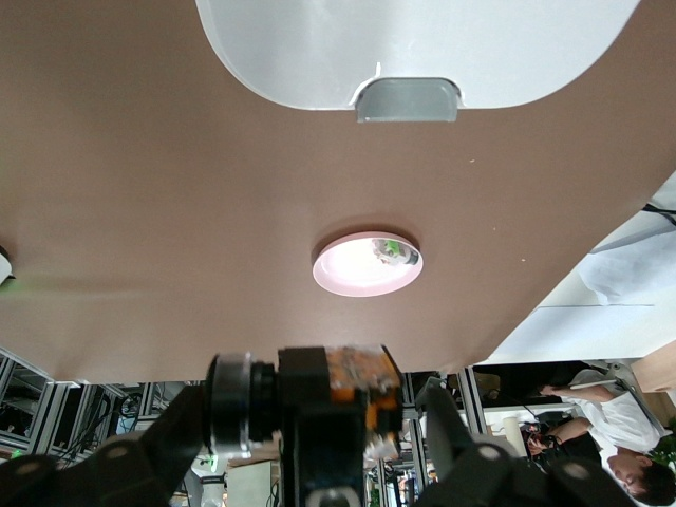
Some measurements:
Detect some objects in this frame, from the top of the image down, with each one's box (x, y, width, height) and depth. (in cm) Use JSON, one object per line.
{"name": "white cloth", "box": [578, 230, 98, 75], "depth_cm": 75.0}
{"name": "white cloth", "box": [562, 370, 98, 83], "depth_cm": 189.8}

